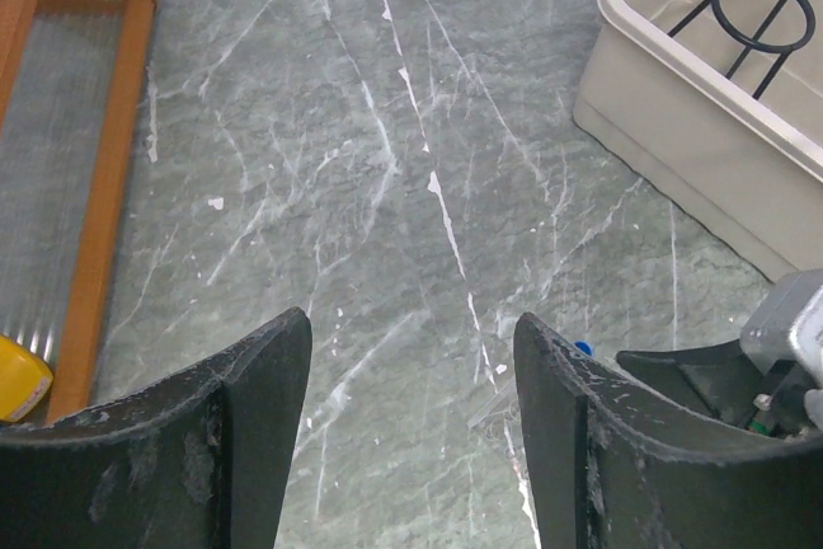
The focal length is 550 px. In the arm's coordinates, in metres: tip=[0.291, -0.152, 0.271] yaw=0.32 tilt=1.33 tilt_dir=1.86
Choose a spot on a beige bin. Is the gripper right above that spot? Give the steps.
Beige bin: pixel (822, 173)
Going straight down, the gripper lands at: (377, 438)
Gap right in the picture ~ 0.267 m
Gap up in the picture ~ 0.148 m
Picture right, in the arm's axes = (cos(yaw), sin(yaw)) = (cos(0.32), sin(0.32)) = (0.949, 0.315)
Picture up, in the arm's axes = (-sin(yaw), cos(yaw)) = (-0.315, 0.949)
Move = gap right * picture right + gap up * picture up = 0.267 * (0.949, 0.315) + 0.148 * (-0.315, 0.949) = (0.207, 0.225) m
Target = tip + move = (0.291, -0.152) + (0.207, 0.225) = (0.498, 0.073) m
Length of the move = sqrt(0.207**2 + 0.225**2) = 0.306 m
Lined up (within 0.02 m)? 0.306 >= 0.02, so no
